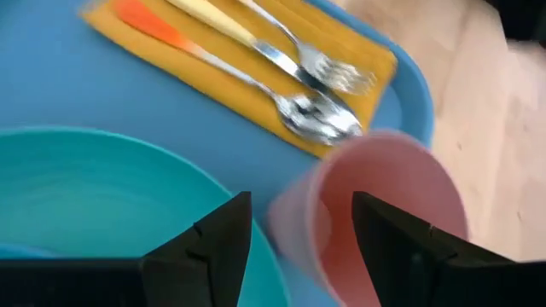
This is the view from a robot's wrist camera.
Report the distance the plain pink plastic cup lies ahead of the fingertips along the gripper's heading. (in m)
About 0.036m
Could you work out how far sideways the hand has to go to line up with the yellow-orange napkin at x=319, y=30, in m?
0.029m to the right
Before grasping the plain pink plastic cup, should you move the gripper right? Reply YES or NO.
YES
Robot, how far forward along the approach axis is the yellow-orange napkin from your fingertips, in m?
About 0.169m
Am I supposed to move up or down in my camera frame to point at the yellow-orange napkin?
Up
